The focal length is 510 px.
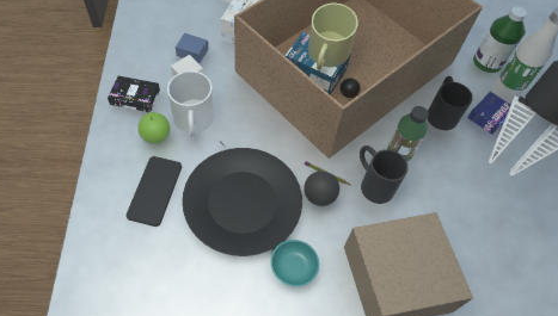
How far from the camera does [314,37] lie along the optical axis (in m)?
1.013

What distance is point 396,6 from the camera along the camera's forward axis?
1.213 meters

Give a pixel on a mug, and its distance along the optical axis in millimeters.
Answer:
(190, 93), 1068 millimeters

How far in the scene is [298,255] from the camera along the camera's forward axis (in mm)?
924

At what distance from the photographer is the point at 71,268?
0.885m

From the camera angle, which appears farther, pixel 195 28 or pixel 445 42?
pixel 195 28

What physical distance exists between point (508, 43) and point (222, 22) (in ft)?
2.011

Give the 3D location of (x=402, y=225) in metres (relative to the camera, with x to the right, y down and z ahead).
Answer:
(0.205, 0.115, 0.871)

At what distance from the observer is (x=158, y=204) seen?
951 mm

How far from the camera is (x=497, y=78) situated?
1.143 metres

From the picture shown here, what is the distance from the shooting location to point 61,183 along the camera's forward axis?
1.998m

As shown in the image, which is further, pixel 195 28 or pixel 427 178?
pixel 195 28

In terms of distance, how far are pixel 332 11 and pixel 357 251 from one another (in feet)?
1.615

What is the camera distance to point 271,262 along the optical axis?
2.935 feet

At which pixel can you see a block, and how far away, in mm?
(191, 47), 1128 mm

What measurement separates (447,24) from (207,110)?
1.839 ft

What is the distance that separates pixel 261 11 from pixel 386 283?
0.586 meters

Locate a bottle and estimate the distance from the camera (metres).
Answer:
(529, 57), 1.028 metres

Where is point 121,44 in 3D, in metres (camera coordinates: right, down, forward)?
(-0.372, -0.267, 1.162)
